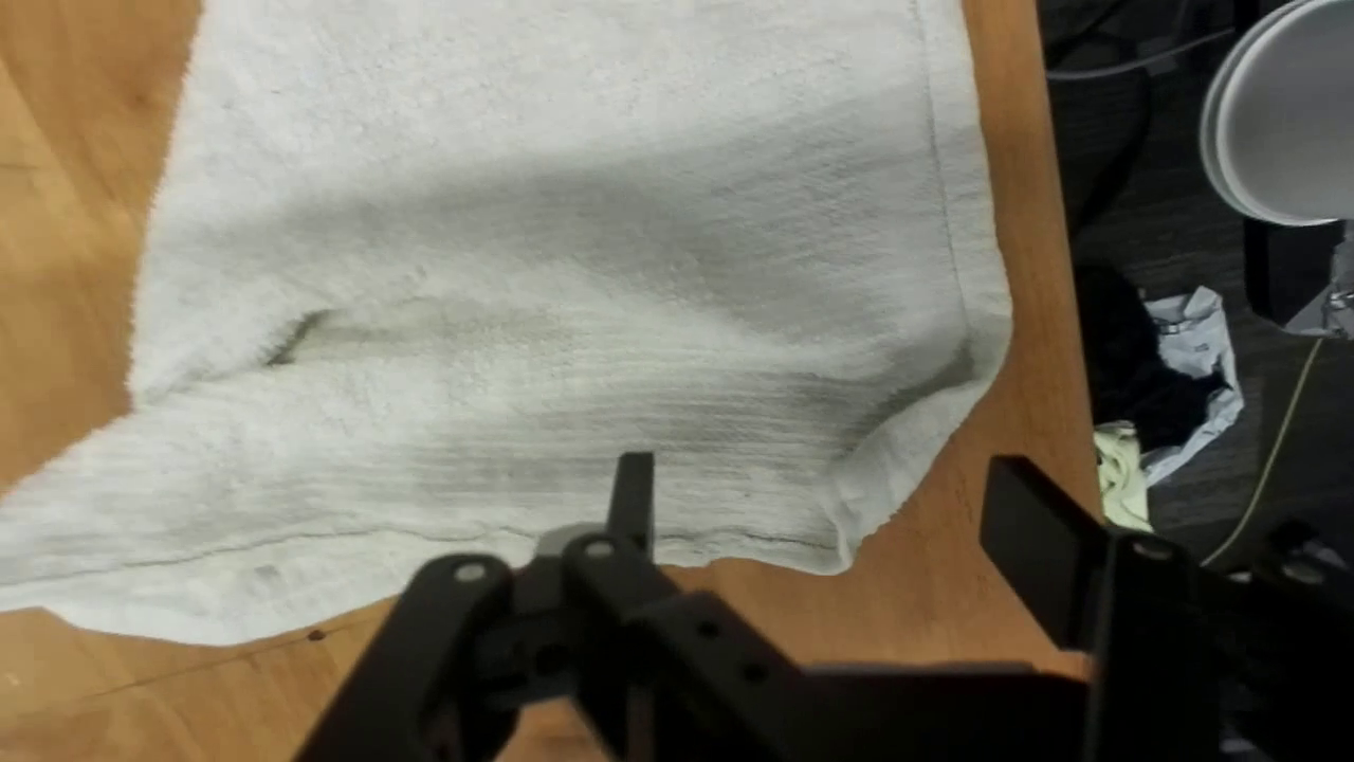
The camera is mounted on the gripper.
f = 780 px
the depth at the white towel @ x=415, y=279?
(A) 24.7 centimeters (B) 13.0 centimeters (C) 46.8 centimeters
A
